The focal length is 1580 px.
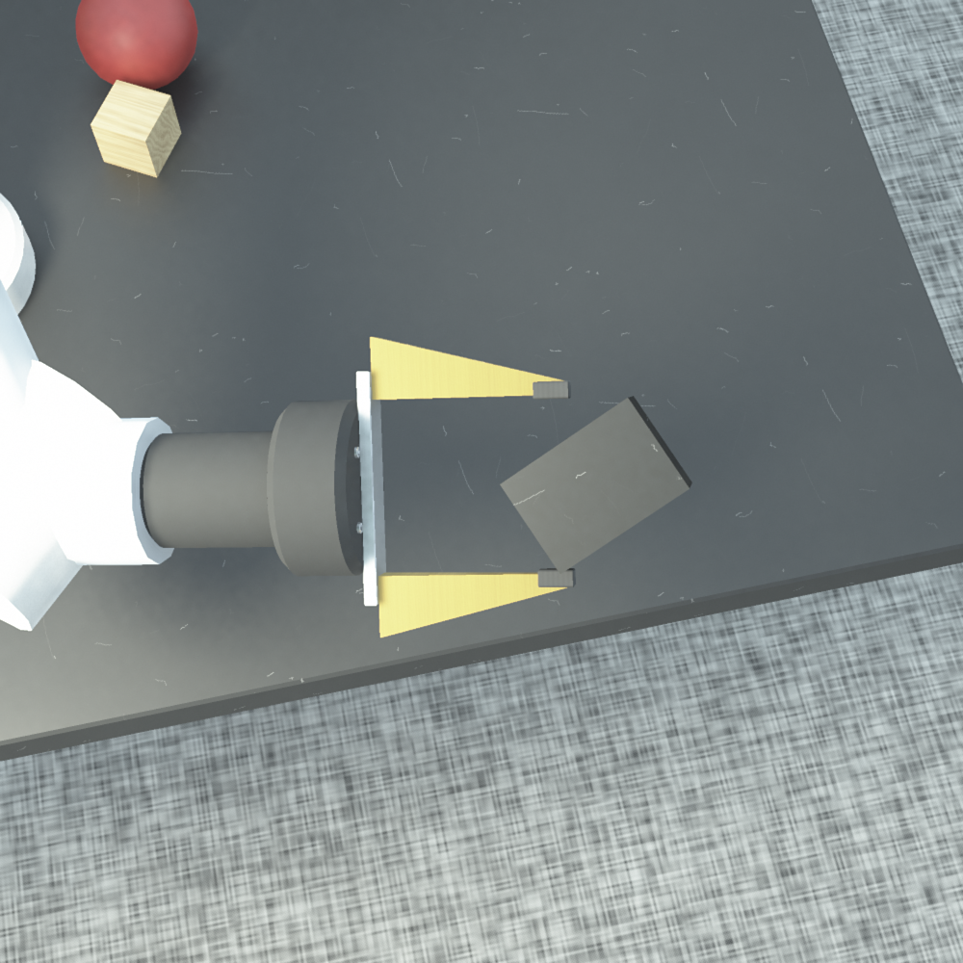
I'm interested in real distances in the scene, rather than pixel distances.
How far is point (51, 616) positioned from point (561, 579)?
336 mm

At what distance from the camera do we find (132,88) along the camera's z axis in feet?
3.297

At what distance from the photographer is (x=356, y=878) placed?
65.41 inches

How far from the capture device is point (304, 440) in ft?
2.269

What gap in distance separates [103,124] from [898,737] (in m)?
1.124

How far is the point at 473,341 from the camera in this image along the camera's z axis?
3.170 feet

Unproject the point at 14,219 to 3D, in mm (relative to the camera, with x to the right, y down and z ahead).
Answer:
(-286, -161, 968)

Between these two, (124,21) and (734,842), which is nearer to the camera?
(124,21)

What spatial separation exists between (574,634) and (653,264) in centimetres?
24.7

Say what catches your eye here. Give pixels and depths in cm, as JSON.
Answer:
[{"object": "block", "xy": [596, 484], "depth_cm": 68.7}]

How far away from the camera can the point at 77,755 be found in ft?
5.648

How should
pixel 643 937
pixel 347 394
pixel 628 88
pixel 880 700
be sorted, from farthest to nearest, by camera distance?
pixel 880 700 → pixel 643 937 → pixel 628 88 → pixel 347 394

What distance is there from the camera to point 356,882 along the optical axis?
5.445 feet

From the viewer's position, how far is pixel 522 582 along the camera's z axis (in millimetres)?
710

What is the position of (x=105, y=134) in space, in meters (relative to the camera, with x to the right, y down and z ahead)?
(-0.237, -0.219, 0.997)

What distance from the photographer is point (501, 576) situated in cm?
71.1

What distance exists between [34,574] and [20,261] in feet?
1.016

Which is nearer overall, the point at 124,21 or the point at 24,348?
the point at 24,348
